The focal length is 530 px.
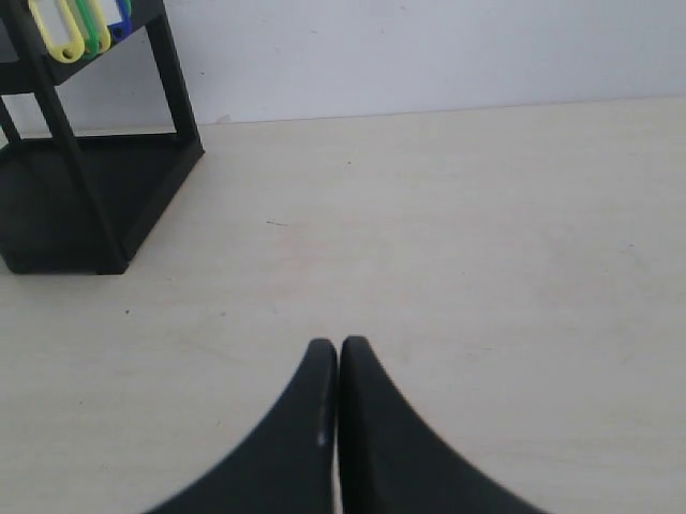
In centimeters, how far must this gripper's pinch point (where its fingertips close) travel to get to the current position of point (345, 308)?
27.2

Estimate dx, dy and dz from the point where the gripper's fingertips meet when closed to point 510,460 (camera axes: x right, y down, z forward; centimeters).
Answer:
(9.1, 8.9, 16.5)

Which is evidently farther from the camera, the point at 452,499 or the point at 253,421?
the point at 253,421

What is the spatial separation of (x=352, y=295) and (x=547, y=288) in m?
0.143

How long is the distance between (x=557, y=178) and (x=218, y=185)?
34.3 centimetres

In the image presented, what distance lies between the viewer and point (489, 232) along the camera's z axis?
450mm

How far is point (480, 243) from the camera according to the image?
439mm

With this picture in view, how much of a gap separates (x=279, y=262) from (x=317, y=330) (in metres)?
0.089

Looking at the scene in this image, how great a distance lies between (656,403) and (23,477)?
0.365 metres

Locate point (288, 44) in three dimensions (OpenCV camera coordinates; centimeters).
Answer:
(-6.2, -22.4, 62.5)

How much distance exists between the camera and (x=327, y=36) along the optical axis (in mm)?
616

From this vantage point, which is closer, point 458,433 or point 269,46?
point 458,433

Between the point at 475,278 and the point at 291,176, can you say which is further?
the point at 291,176

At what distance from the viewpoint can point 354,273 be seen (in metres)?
0.423

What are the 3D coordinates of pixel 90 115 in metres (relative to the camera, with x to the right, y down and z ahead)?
(-0.335, -0.159, 0.712)

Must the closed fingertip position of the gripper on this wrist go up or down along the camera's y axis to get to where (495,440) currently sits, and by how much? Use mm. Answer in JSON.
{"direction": "down", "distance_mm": 83}

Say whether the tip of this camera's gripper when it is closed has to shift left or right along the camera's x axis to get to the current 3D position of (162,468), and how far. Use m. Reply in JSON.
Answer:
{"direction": "left", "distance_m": 0.100}

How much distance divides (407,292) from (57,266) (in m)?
0.300

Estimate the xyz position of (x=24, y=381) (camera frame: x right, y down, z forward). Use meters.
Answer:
(-0.216, 0.101, 0.363)

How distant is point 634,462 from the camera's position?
27.8cm

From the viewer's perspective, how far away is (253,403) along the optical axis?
0.331m

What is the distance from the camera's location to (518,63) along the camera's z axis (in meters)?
0.620

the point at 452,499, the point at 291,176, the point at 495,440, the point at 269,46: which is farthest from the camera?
the point at 269,46

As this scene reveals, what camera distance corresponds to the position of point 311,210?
19.90 inches

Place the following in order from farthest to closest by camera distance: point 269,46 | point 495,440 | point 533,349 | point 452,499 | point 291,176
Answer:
point 269,46, point 291,176, point 533,349, point 495,440, point 452,499

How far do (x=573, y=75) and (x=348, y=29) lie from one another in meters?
0.269

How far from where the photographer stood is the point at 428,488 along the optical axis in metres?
0.064
